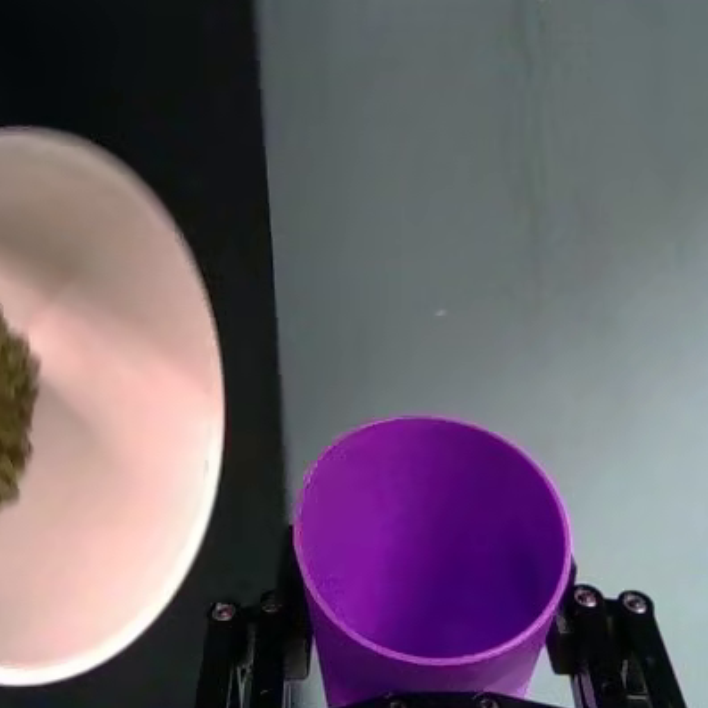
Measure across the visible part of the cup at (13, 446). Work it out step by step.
True size ≈ 12.6 cm
Edges: (13, 131), (13, 683)
Size in pixels = 683 − 131 = 552 px
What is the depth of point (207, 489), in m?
0.227
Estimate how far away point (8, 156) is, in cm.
16.9
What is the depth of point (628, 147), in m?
0.688
